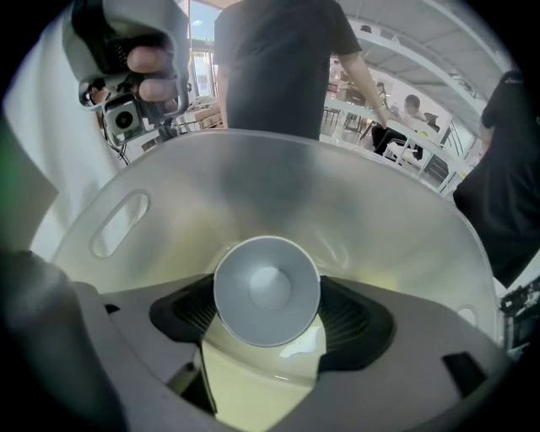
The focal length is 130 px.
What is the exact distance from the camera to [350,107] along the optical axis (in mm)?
517

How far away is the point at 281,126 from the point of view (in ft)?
1.482

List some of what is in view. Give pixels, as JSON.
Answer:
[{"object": "basket wall", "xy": [253, 186]}, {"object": "cup", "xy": [267, 291]}]

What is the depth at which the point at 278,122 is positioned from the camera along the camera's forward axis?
44.3cm
